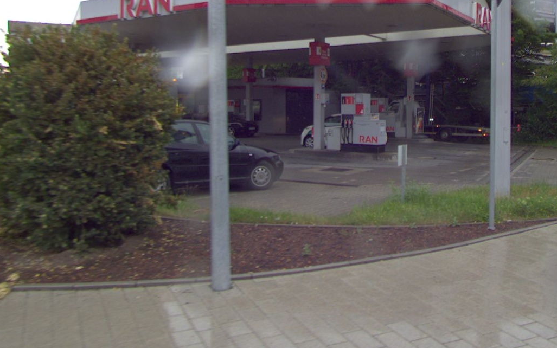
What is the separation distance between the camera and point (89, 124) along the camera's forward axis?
17.9 ft

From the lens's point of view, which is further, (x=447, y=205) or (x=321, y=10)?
(x=321, y=10)

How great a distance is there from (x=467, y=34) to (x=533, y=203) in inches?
658

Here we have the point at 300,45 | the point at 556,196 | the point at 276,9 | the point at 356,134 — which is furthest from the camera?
the point at 300,45

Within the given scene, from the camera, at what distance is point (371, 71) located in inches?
1417

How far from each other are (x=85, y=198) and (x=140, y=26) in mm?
16566

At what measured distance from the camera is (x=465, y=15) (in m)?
17.7

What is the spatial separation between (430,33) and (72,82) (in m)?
19.8

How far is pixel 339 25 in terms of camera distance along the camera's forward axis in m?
19.8

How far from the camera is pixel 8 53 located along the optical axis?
564 centimetres

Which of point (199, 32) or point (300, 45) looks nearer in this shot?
point (199, 32)

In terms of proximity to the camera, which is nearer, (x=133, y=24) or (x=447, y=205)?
(x=447, y=205)

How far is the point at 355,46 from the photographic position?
26652 mm

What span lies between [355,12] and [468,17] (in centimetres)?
418

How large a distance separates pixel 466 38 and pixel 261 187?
1625cm

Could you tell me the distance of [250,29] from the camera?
21185 millimetres

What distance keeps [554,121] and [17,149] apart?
2552 cm

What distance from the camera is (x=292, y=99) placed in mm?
38171

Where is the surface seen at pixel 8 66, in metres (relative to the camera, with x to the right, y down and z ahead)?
(-2.83, -1.10, 5.86)

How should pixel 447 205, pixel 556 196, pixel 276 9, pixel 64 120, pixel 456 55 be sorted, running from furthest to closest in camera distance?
pixel 456 55 → pixel 276 9 → pixel 556 196 → pixel 447 205 → pixel 64 120

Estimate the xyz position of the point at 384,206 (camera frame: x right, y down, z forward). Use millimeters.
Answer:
(1505, 434, 7519)

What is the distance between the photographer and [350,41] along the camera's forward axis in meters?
24.9

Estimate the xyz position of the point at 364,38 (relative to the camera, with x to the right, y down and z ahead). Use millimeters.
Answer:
(4019, -6093, 24457)
